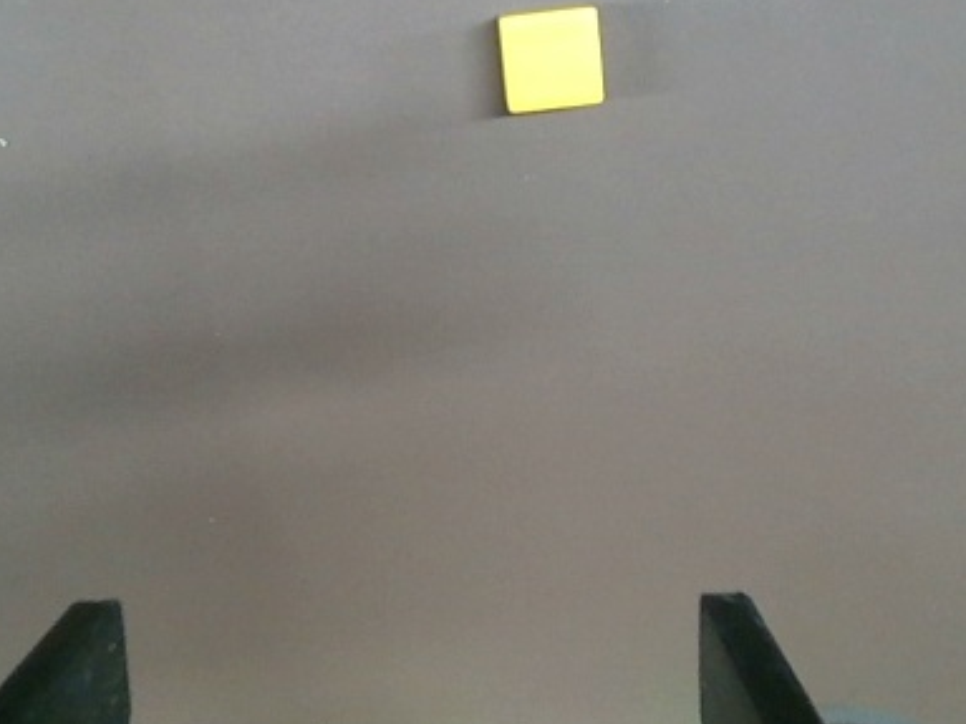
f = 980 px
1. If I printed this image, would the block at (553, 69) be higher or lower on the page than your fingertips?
higher
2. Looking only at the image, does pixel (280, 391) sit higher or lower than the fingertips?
higher
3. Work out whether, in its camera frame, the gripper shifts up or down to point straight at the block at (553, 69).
up
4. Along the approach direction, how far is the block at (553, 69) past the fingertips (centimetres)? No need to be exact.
35 cm
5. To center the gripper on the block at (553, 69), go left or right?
right
